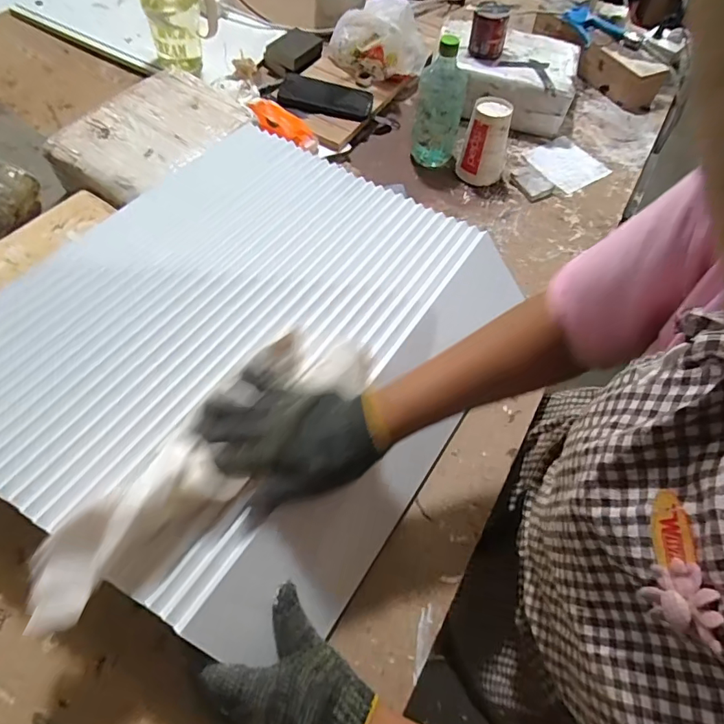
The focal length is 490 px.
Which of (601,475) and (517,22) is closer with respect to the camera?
(601,475)

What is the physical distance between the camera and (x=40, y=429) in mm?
501

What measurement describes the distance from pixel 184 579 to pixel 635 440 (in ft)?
1.229

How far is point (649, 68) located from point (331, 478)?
40.88 inches

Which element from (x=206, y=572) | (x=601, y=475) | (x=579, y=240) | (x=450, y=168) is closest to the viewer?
(x=601, y=475)

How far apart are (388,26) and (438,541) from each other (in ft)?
2.789

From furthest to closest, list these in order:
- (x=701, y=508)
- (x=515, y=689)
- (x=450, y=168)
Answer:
(x=450, y=168), (x=515, y=689), (x=701, y=508)

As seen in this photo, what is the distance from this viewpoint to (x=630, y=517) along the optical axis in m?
0.238

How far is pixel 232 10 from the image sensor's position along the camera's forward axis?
1.010 metres

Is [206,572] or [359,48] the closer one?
[206,572]

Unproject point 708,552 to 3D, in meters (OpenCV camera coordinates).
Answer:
(0.143, 0.078, 0.199)

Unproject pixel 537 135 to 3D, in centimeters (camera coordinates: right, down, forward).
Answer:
(34.0, -43.9, 91.0)

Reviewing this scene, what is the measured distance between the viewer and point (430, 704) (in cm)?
118.7

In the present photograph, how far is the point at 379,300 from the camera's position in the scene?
58.4 cm

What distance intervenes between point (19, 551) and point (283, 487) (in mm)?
308

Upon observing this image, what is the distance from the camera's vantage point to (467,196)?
32.70 inches

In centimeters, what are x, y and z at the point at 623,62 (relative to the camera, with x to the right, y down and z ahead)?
(53.2, -60.9, 94.3)

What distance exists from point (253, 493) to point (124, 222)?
422 mm

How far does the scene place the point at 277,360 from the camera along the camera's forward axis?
19.99 inches

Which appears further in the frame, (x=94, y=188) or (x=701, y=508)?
(x=94, y=188)

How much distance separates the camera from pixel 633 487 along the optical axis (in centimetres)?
24.5

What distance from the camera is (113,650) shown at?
49.4 centimetres

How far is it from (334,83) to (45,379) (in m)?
0.729
